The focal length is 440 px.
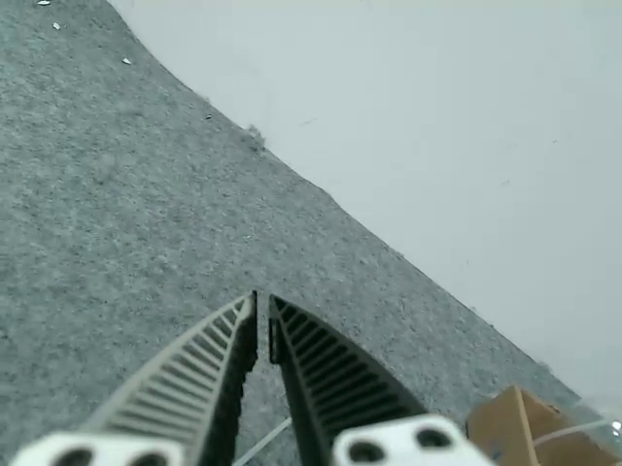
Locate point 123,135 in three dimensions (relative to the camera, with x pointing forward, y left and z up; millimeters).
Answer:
(318, 133, 74)

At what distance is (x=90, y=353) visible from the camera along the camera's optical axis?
7.74 inches

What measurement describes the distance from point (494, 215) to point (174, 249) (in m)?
0.32

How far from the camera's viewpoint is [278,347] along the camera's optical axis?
0.389 ft

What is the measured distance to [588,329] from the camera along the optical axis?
1.492ft

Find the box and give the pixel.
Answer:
(521, 427)

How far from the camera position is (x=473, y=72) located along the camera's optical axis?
399mm

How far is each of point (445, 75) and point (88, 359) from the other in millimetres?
372

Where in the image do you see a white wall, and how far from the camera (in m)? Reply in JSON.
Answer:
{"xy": [438, 126], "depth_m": 0.431}

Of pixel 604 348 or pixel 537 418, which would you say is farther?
pixel 604 348

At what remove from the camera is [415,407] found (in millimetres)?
83

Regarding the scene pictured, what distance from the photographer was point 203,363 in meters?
0.10

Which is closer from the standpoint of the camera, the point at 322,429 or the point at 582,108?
the point at 322,429

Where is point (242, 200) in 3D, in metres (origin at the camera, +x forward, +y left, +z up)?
(0.340, 0.051, 0.029)

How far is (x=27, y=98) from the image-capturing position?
11.48 inches

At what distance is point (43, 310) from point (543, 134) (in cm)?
40.8

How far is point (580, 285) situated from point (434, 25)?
0.29m

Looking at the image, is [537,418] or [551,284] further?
[551,284]

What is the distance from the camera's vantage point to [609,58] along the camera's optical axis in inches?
14.03
